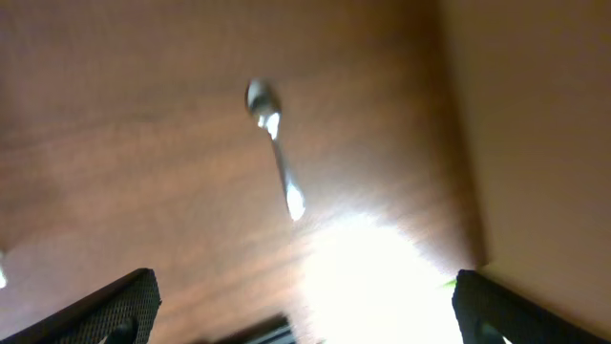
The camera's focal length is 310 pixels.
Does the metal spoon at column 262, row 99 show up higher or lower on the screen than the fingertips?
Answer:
Higher.
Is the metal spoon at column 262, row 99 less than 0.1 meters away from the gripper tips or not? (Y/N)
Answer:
N.
